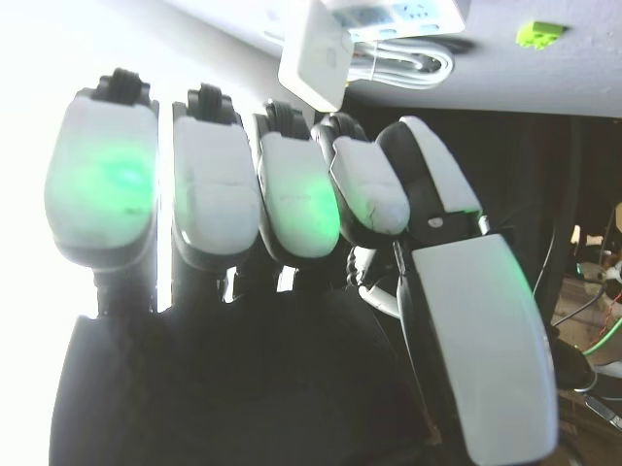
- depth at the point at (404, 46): 37.6cm
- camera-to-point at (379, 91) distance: 62.6cm
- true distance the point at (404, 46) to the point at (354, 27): 9.9cm
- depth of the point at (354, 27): 31.1cm
